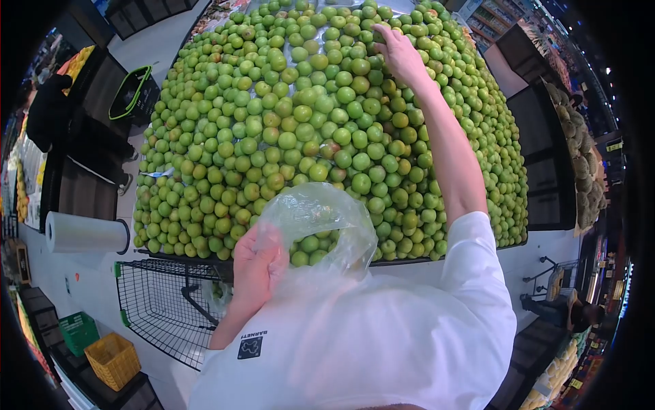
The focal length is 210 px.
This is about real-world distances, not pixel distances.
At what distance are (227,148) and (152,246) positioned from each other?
360mm

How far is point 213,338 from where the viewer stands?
0.320 metres

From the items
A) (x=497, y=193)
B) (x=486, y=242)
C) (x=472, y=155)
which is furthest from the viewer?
(x=497, y=193)

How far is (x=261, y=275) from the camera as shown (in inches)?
9.83

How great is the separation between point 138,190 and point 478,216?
2.635 feet

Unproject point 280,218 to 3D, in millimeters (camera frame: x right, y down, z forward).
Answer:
(-46, 10, 243)

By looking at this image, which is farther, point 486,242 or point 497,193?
point 497,193

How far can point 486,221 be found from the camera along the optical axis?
23.4cm

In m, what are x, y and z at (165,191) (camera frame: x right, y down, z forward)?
(-0.400, -0.049, 0.436)

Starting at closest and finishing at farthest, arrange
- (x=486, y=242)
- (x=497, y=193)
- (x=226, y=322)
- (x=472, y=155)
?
(x=486, y=242) → (x=472, y=155) → (x=226, y=322) → (x=497, y=193)

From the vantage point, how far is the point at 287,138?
1.358ft

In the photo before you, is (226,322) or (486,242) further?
(226,322)

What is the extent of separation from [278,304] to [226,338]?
134 mm

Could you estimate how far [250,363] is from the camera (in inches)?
7.35

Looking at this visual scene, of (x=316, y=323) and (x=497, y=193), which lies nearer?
(x=316, y=323)

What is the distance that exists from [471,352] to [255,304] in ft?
0.920

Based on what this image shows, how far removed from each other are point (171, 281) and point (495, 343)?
1.344 metres

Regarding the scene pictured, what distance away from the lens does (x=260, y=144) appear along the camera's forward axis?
44.4 centimetres

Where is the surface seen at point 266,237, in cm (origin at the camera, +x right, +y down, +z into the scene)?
(-6.4, 3.3, 24.7)

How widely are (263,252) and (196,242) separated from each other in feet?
1.009

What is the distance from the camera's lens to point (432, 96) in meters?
0.276

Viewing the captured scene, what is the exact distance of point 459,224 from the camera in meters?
0.253

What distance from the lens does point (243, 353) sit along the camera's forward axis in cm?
20.3
